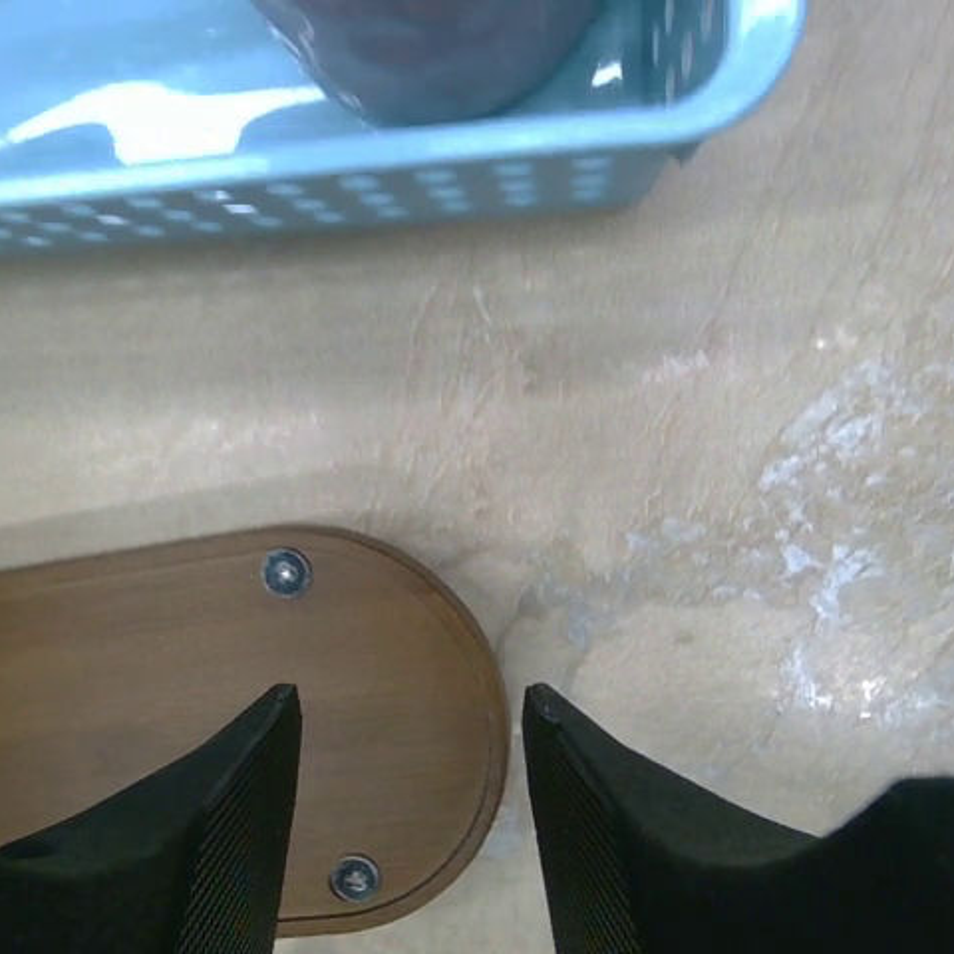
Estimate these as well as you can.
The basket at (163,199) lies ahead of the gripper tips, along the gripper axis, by 65 millimetres.
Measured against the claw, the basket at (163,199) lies left.
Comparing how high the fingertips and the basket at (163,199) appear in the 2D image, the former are lower.
